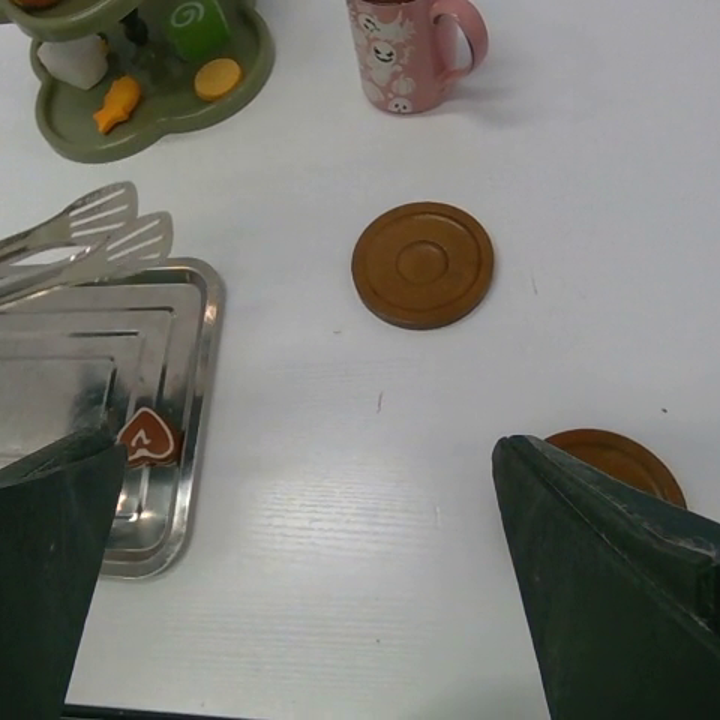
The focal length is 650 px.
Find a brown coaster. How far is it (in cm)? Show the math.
Location: (425, 248)
Edge pixels: (353, 266), (492, 266)
Apparent size = 492 - 353 = 139 px
Actual size ≈ 10.6 cm
Distance = focal length × actual size / apparent size = 650 × 10.6 / 139 = 49.6 cm
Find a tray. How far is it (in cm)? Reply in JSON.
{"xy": [93, 351], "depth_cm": 53.8}
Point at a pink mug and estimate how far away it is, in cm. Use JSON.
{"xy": [402, 33], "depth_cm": 48.9}
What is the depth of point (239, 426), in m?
0.487
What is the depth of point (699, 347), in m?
0.442
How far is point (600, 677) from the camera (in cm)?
9.5
